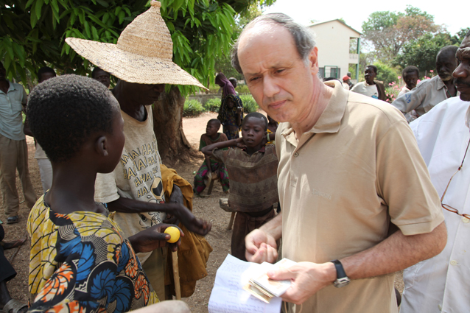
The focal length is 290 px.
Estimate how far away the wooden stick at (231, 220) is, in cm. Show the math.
Opposite edges: (233, 211), (228, 230)
Actual span ≈ 31.0 cm
Span in the image = √((233 − 228)² + (230 − 211)²) = 20 px
Distance = focal length × actual span / span in the image = 290 × 31.0 / 20 = 449.5 cm
